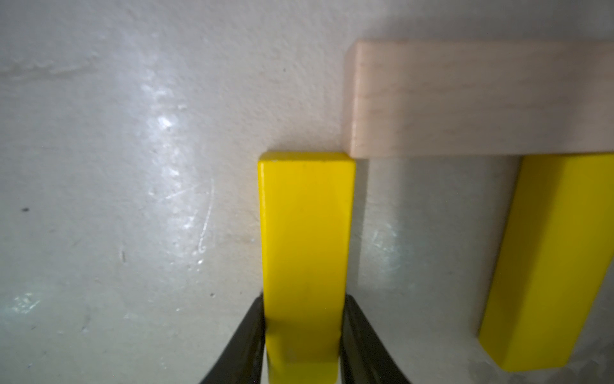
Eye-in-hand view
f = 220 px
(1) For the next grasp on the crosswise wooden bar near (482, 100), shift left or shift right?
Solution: right
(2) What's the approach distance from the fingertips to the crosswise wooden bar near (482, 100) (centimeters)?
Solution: around 0.5 cm
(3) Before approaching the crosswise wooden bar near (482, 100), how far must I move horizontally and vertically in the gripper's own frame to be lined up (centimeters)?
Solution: 5.1 cm right, 8.2 cm up
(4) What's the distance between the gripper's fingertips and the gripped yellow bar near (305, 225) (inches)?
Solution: around 1.9 in
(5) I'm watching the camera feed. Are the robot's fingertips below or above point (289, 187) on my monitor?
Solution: below
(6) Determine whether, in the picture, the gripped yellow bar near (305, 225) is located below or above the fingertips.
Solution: above
